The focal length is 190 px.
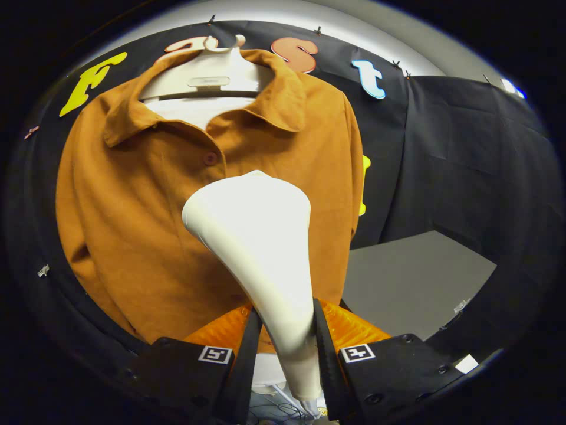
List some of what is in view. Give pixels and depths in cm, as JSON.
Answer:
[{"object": "matching darker button", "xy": [211, 157], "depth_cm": 17.2}]

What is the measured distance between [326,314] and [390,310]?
244 mm

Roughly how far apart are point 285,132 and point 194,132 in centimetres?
9.5

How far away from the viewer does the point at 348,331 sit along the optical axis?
8.2 centimetres

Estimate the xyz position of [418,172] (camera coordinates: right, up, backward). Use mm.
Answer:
(760, 271, -870)

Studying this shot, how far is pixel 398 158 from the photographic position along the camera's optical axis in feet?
2.976

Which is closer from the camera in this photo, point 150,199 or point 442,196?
point 150,199

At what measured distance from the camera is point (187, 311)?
0.194 meters

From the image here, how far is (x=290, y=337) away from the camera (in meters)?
0.098

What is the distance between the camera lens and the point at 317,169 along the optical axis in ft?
0.719

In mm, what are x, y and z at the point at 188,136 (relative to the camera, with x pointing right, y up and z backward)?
(-91, 85, -157)

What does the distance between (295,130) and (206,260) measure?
183 mm

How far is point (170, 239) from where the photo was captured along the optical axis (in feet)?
0.574

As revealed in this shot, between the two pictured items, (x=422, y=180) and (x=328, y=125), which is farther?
(x=422, y=180)

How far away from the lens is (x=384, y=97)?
68.5 centimetres

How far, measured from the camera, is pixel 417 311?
23.2 cm

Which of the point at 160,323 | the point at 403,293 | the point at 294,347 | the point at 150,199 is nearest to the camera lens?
the point at 294,347

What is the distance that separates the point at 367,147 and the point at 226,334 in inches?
36.06
